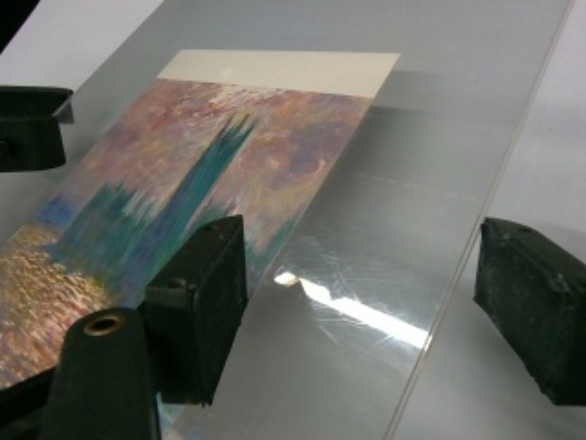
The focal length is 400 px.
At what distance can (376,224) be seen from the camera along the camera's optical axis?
146mm

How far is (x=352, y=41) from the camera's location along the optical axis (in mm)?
191

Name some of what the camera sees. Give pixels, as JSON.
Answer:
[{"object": "clear sheet", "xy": [381, 239]}]

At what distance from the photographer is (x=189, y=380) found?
2.79 inches

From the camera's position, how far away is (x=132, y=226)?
0.149 metres

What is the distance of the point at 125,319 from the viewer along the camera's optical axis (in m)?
0.068

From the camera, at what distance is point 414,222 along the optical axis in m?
0.138

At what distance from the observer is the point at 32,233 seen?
17.7 centimetres

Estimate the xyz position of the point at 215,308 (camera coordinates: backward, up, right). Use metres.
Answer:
(-0.077, -0.017, -0.014)

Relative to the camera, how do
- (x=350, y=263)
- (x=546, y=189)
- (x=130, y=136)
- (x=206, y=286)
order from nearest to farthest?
(x=206, y=286), (x=546, y=189), (x=350, y=263), (x=130, y=136)

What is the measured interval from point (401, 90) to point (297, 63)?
4.5 cm

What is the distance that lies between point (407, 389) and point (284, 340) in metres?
0.047

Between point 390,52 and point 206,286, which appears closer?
point 206,286

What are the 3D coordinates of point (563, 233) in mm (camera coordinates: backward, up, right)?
(-112, -4, 81)

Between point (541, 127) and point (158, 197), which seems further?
point (158, 197)

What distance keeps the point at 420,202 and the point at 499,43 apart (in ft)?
0.236

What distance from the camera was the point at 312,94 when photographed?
0.145 meters

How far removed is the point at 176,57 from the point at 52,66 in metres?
0.239
